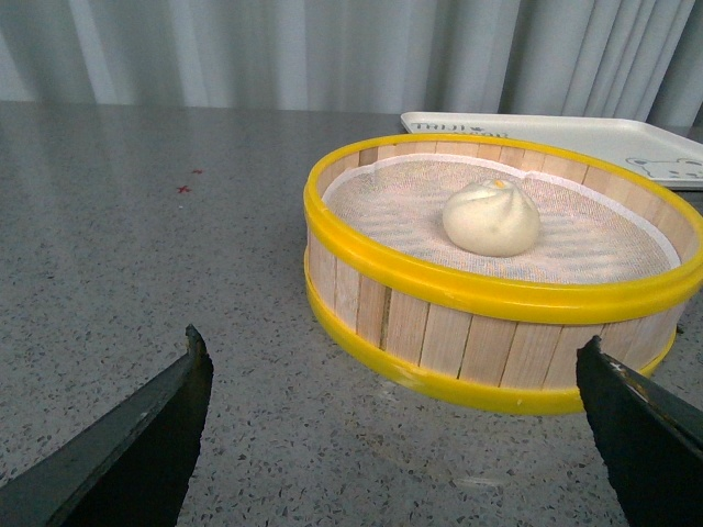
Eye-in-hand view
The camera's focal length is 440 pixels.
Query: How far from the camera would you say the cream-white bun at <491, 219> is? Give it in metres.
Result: 0.250
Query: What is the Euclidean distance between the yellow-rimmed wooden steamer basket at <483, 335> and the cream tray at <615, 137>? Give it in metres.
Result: 0.603
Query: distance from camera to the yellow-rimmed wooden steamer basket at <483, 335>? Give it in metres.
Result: 0.178
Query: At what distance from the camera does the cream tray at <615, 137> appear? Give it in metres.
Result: 0.631
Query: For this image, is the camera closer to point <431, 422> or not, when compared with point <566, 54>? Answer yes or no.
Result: yes
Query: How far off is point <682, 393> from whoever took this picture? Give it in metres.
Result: 0.212
